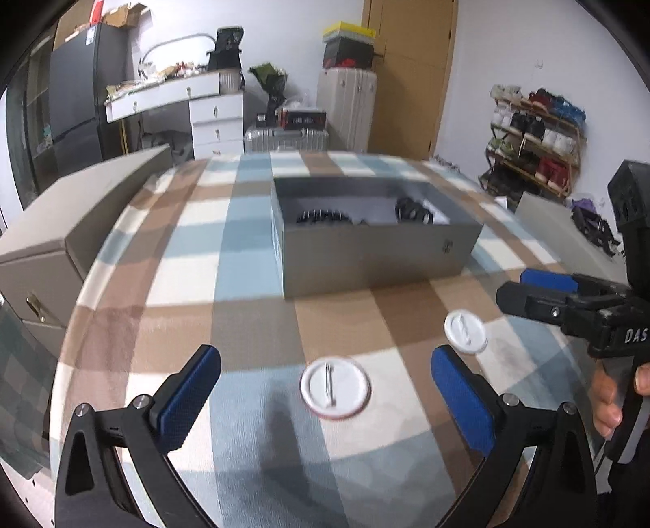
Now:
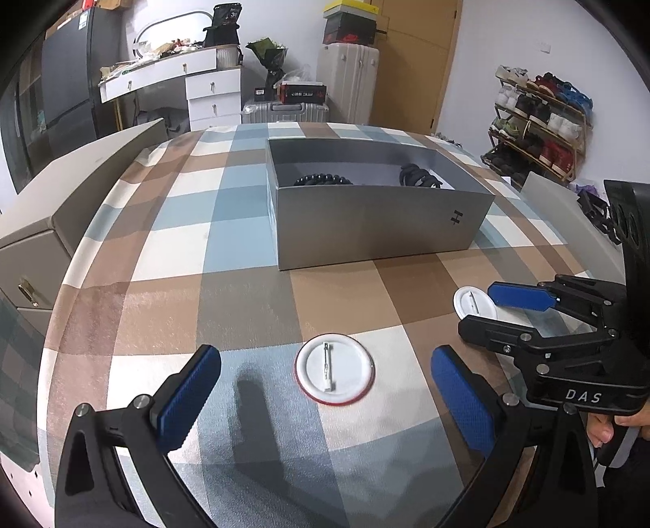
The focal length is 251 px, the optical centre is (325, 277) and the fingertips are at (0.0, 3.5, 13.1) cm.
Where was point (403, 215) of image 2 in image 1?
[397, 249]
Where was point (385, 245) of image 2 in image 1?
[381, 275]
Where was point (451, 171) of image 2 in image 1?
[443, 203]
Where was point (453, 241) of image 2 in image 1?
[445, 268]
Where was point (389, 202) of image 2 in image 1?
[384, 237]
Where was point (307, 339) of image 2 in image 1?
[310, 361]
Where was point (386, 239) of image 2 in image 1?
[382, 269]
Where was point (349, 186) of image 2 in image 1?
[348, 223]
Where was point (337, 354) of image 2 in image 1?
[337, 374]
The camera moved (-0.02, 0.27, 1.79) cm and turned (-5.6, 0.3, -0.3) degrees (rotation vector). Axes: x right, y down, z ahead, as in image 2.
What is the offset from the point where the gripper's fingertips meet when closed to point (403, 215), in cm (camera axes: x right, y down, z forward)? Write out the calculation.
In image 1: (397, 249)
Lens distortion: small
With the camera's turn undone = (397, 249) rotated by (5.6, -0.3, 0.3) degrees = (397, 224)
Shift in y = 224 - 215 = 9 px, too small to triangulate
Depth: about 16.4 cm
Right of the camera: about 5.4 cm
Down from the camera: about -4.3 cm
Offset = (right, down, depth) - fingertips = (5.4, -4.3, 16.4) - (0.0, 3.5, 13.1) = (5.4, -7.8, 3.3) cm
Between the fingers? no
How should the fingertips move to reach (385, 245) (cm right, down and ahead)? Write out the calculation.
In image 1: (381, 275)
Lens distortion: small
With the camera's turn undone = (381, 275) rotated by (5.6, -0.3, 0.3) degrees = (380, 251)
Shift in y = 251 - 245 = 6 px, too small to triangulate
Depth: about 18.3 cm
Right of the camera = (x - centre x) * depth / focal length = (385 - 325) * 18.3 / 251 = 4.4 cm
Down from the camera = (y - centre y) * depth / focal length = (245 - 277) * 18.3 / 251 = -2.3 cm
Offset = (right, down, depth) - fingertips = (4.4, -2.3, 18.3) - (0.0, 3.5, 13.1) = (4.4, -5.8, 5.2) cm
Between the fingers? no
